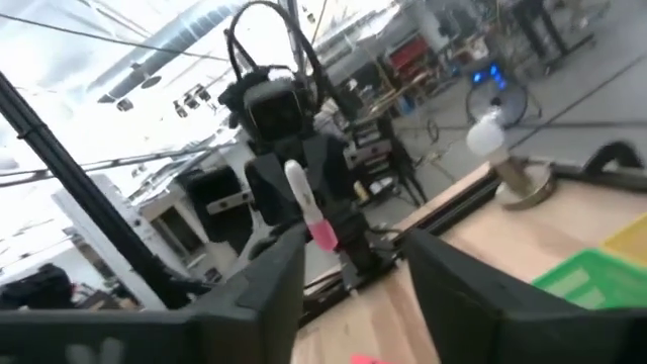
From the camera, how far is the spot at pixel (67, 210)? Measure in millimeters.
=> roughly 3646 millimeters
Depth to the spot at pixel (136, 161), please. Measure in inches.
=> roughly 163.5 inches
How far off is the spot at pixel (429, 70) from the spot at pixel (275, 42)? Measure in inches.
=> roughly 83.5 inches
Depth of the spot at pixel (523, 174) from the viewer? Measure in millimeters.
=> roughly 557 millimeters
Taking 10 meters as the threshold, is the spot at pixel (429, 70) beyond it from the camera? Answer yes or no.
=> no
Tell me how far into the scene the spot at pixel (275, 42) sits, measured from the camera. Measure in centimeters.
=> roughly 382.1 centimeters
